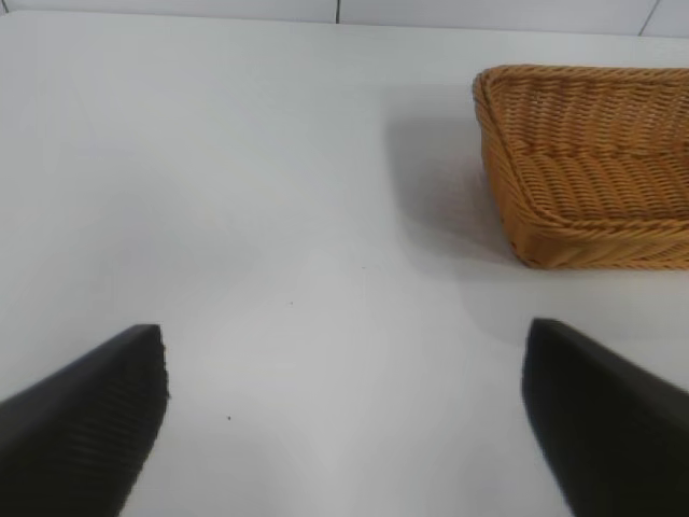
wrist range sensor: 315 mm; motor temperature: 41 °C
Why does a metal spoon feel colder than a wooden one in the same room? Metal conducts heat away from your hand faster than wood does, so it feels colder.
Camera distance of the basket at <582, 226> (inches)? About 15.4 inches.
Is the spot at <368, 180> out past 40 inches from the camera? (yes/no) No.
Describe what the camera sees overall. The view is of a mostly bare white surface with a brown woven basket at the upper right, cut off by the edge of the photo. Two dark, blurry gripper fingers reach in from the lower left and lower right corners.
Find the distance between the spot at <8, 103> and the camera. Measure in inches. About 21.1 inches.
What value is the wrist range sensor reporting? The wrist range sensor is reporting 315 mm.
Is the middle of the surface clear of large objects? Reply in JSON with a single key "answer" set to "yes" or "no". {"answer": "yes"}
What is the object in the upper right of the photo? It is a brown woven basket.
